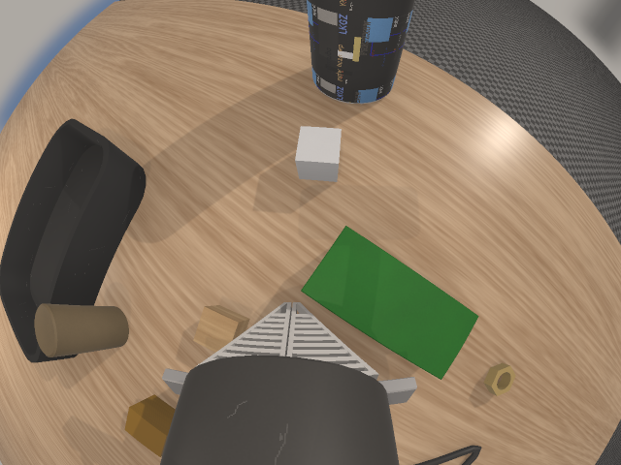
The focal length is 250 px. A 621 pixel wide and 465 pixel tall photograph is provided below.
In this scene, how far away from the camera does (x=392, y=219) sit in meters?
0.152

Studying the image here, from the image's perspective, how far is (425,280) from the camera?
0.374 ft

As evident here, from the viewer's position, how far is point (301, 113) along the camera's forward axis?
0.175m

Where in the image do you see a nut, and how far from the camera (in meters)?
[504,381], 0.117 meters

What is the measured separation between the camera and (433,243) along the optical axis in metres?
0.147

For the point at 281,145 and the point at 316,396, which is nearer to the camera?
the point at 316,396

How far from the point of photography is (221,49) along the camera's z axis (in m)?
0.204

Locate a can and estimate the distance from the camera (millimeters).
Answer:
(357, 46), 119 millimeters

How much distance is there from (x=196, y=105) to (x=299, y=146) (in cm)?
11.9

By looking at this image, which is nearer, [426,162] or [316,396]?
[316,396]

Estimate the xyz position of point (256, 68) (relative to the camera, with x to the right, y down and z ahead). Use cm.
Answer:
(-4.8, -14.7, 19.1)

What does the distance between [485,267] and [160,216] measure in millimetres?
229

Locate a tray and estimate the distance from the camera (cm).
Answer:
[54,221], 16.9 cm

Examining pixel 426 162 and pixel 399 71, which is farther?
pixel 399 71

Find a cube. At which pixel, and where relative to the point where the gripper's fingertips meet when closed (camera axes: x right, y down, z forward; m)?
(219, 326), offset (-0.038, 0.011, -0.009)

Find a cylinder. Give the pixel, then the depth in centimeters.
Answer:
(79, 328), 9.7 centimeters

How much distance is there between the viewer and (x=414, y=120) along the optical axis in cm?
16.9

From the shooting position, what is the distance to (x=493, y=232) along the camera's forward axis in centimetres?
14.6

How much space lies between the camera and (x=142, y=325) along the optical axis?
0.145m

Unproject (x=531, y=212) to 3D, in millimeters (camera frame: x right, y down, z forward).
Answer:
(173, -16, 147)

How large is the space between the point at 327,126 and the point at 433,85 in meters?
0.108

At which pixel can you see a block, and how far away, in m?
(390, 303), 0.113 m

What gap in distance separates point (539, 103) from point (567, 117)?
11.09 inches
